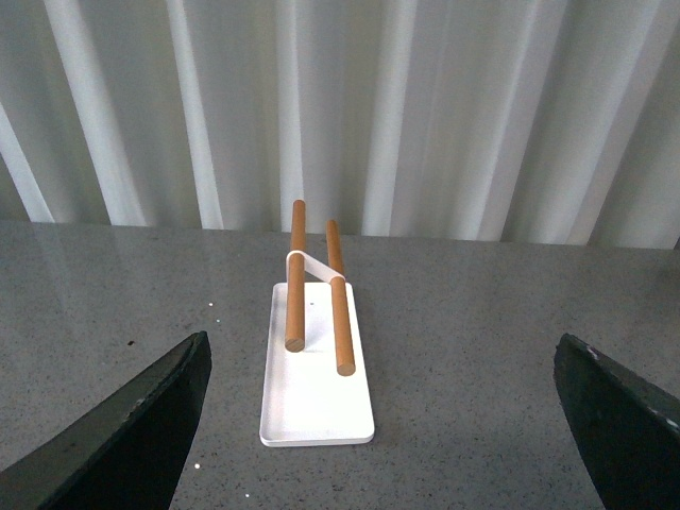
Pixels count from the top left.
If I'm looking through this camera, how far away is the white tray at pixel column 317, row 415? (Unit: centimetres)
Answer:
40.7
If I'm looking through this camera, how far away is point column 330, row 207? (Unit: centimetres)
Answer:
73.5
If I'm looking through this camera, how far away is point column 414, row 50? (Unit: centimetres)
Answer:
57.2
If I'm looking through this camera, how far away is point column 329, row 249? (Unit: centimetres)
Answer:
46.7
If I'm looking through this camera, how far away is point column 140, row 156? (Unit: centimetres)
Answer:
68.7
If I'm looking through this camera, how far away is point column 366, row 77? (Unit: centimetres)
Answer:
62.0
